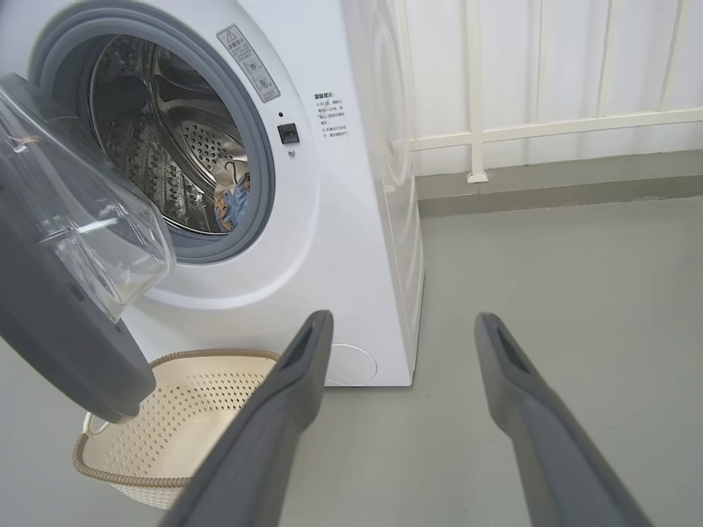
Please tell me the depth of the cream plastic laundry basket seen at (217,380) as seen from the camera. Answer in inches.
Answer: Approximately 26.1 inches.
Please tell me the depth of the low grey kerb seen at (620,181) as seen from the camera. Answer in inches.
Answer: Approximately 39.1 inches.
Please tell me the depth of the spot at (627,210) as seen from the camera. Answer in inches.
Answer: Approximately 38.4 inches.
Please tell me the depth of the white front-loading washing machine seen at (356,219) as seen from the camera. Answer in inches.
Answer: Approximately 17.9 inches.
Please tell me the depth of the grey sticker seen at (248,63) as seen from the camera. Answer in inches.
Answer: Approximately 15.7 inches.
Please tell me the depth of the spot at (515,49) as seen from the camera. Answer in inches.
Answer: Approximately 39.1 inches.
